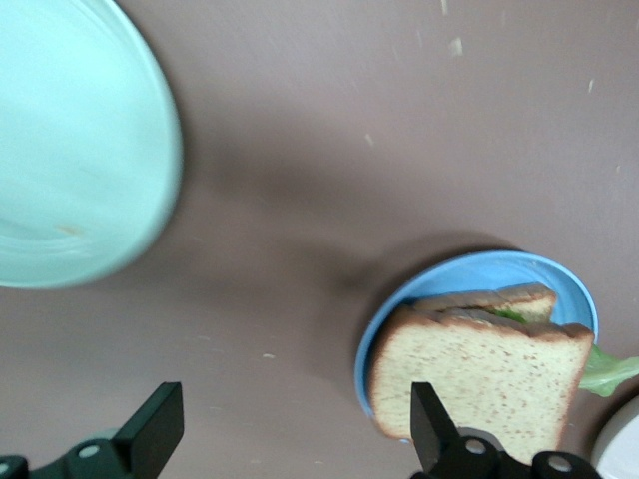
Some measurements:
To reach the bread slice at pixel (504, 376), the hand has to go right.
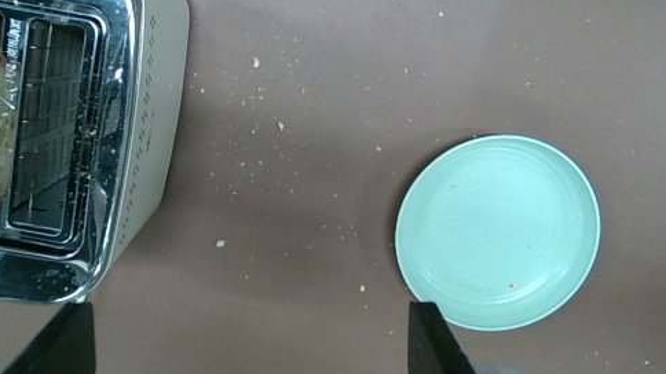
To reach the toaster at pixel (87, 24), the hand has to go left.
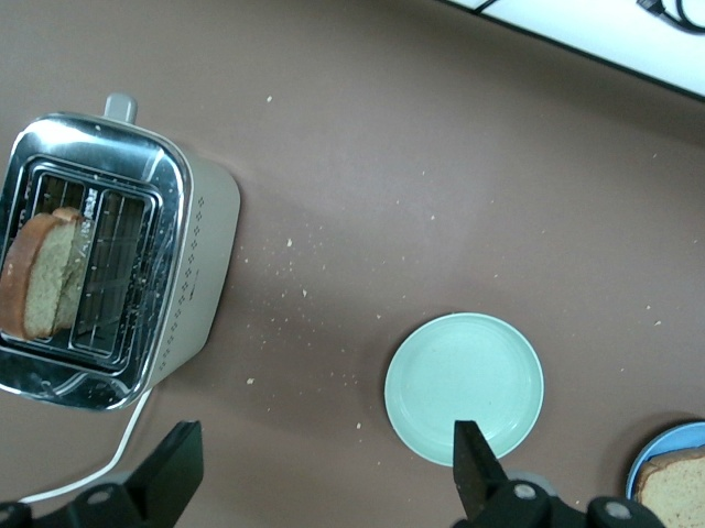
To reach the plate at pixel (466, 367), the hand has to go right.
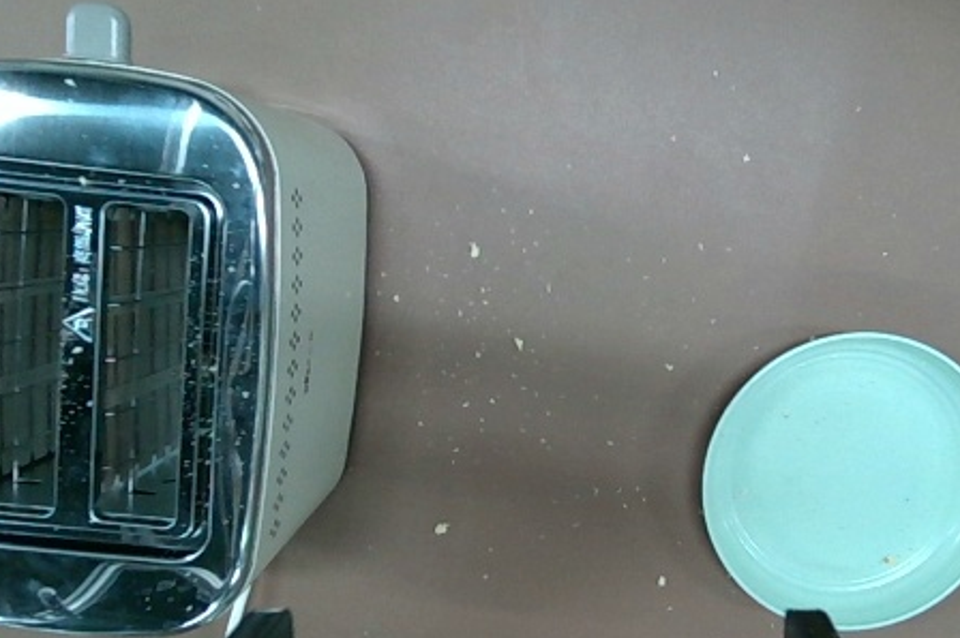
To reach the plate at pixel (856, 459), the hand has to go right.
